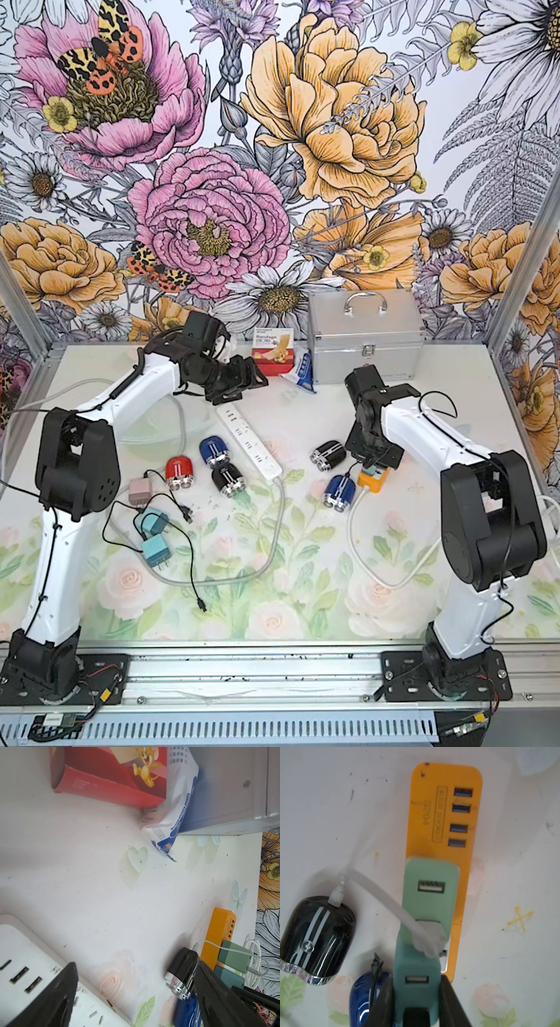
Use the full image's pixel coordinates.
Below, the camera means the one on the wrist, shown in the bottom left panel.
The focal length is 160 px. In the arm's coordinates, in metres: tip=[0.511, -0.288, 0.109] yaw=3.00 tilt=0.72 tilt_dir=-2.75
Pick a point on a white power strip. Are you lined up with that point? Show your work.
White power strip: at (4, 965)
Where the gripper would land if lowered straight down: (84, 922)
Offset right in the picture: about -0.066 m
Offset up in the picture: about -0.006 m
Picture right, in the arm's axes = (cos(yaw), sin(yaw)) = (cos(3.00), sin(3.00)) = (-0.990, 0.141)
Picture up, in the arm's axes = (-sin(yaw), cos(yaw)) = (-0.141, -0.990)
Move = offset right * picture right + offset up * picture up = -0.066 * (-0.990, 0.141) + (-0.006) * (-0.141, -0.990) = (0.066, -0.003) m
Goal = tip + move = (0.511, -0.288) + (0.066, -0.003) = (0.577, -0.291) m
Length of the move = sqrt(0.066^2 + (-0.003)^2) = 0.066 m
Lined up (within 0.02 m)? 0.066 >= 0.02, so no
